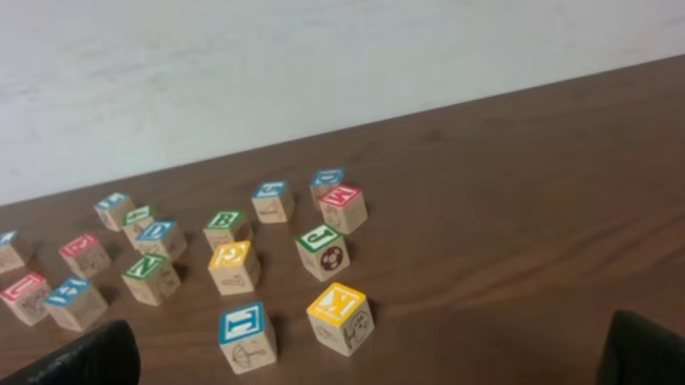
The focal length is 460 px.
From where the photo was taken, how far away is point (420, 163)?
0.50 metres

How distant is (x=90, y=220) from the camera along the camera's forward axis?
0.56 metres

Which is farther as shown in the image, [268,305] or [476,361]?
[268,305]

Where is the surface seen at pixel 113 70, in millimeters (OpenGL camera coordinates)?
(-282, 151, -579)

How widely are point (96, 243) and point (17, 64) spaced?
0.28 meters

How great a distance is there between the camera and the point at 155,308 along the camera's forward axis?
39.2 centimetres

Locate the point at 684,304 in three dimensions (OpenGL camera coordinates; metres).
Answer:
(0.211, -0.069, -0.273)

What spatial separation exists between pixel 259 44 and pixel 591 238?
429mm

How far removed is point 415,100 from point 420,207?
0.23 meters

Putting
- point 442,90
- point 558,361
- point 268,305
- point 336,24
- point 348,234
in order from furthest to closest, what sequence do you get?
1. point 442,90
2. point 336,24
3. point 348,234
4. point 268,305
5. point 558,361

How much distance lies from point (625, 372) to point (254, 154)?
56.5 cm

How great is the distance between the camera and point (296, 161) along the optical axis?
22.55 inches

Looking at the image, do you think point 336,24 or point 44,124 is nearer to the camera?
point 336,24

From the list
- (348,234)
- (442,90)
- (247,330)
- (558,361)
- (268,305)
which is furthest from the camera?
(442,90)

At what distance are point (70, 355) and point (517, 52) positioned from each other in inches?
24.35

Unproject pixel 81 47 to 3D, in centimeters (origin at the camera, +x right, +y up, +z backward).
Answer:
(-31.3, 17.4, -56.5)

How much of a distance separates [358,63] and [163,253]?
32.7 cm

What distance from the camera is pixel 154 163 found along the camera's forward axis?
64.4 cm

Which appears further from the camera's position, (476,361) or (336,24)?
(336,24)

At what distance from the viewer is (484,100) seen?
23.81 inches

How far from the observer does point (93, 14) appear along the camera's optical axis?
54.7 centimetres

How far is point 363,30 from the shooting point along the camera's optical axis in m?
0.57

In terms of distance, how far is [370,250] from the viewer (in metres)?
0.39
